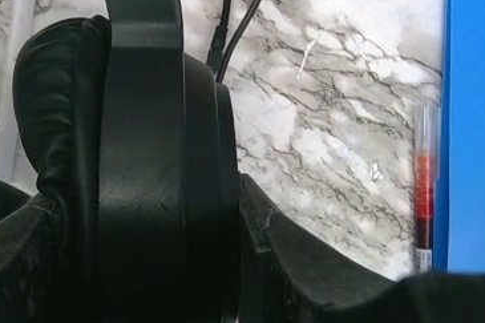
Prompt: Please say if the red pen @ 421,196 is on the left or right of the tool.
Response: right

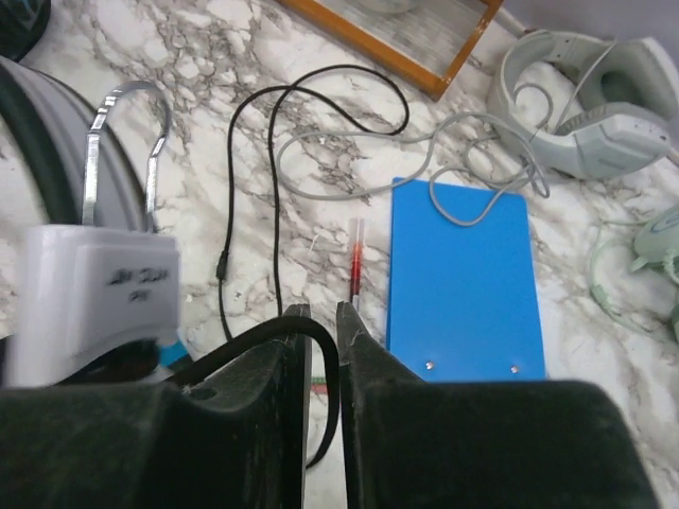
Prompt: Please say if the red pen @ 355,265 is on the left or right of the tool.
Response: right

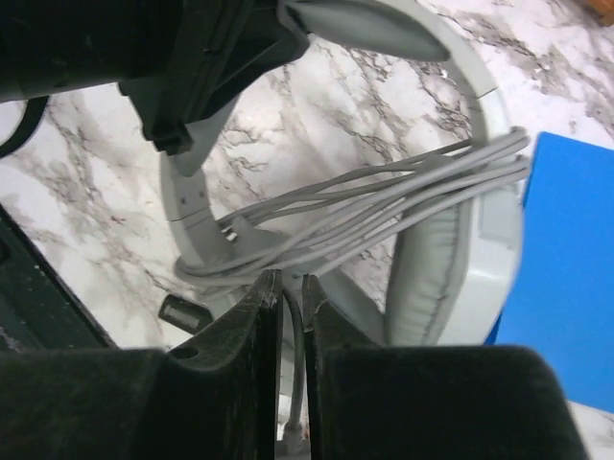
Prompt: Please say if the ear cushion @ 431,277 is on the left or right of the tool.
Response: right

